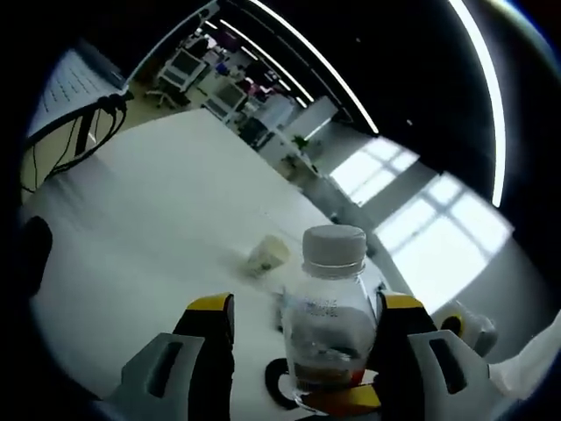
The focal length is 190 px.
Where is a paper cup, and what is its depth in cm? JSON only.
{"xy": [272, 253], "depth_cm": 34.8}
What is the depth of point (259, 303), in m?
0.337
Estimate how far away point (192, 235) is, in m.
0.310
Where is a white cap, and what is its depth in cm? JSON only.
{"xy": [334, 249], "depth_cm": 8.1}
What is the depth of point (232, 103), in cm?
208.4
